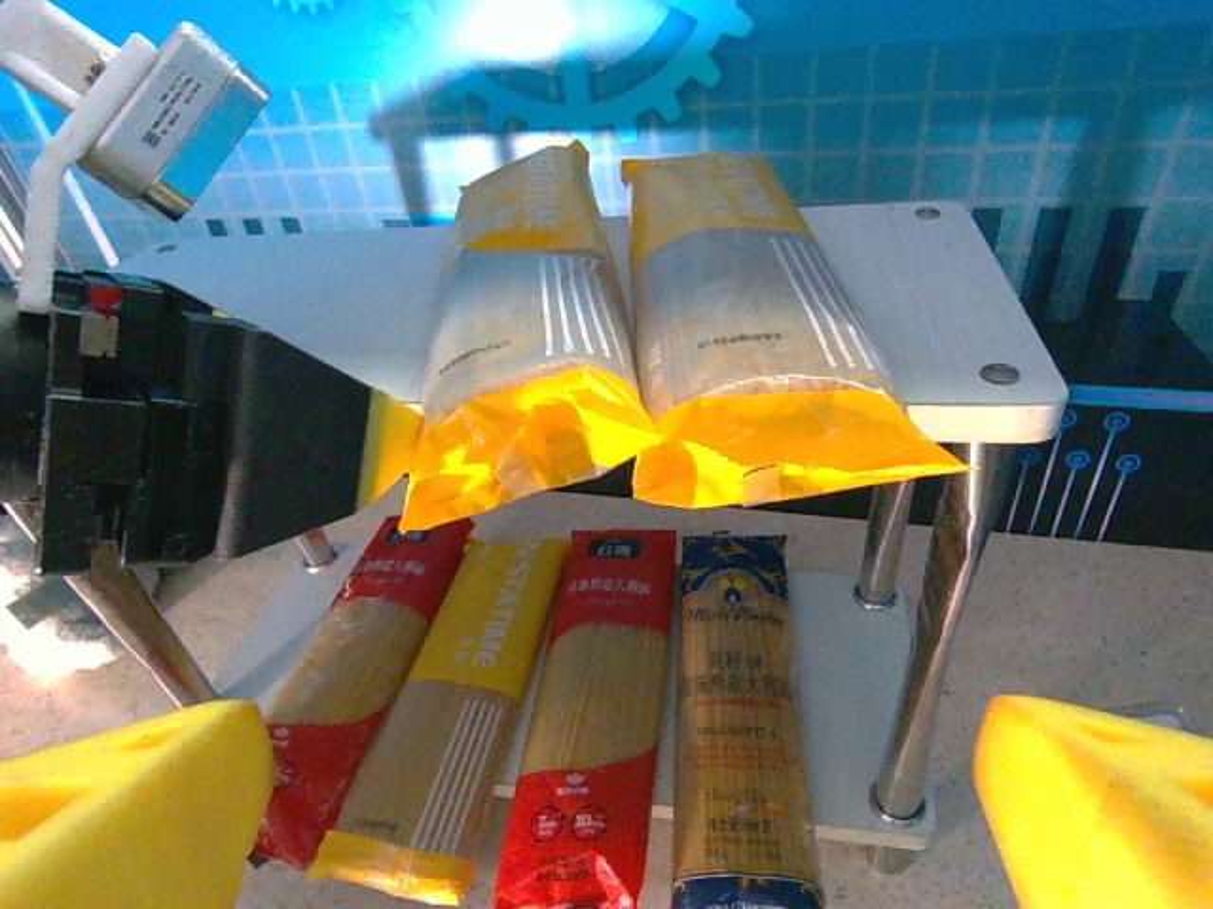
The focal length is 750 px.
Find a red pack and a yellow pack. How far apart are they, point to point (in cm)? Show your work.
Red pack: at (575, 847), depth ≈ 39.3 cm
Yellow pack: at (772, 406), depth ≈ 21.2 cm
Offset across the image ≈ 23.1 cm
Depth offset = 39.3 - 21.2 = 18.1 cm
Total distance = √(offset across the image² + depth offset²) = √(23.1² + 18.1²) = 29.3 cm
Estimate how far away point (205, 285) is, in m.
0.413
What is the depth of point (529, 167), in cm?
40.2
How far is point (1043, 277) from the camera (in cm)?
53.6
